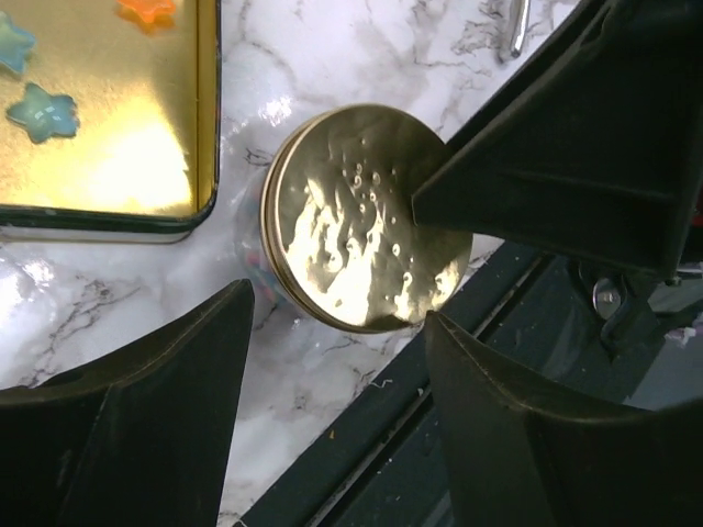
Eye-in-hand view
**Question:** In which direction and by how much should the end effector translate sideways to align with the dimpled gold lid at (367, 271)? Roughly is fine.
**Answer:** Estimate: 1cm to the right.

**Question:** The tin at (133, 178) within 4cm of the fingers' ends?
**Answer:** No.

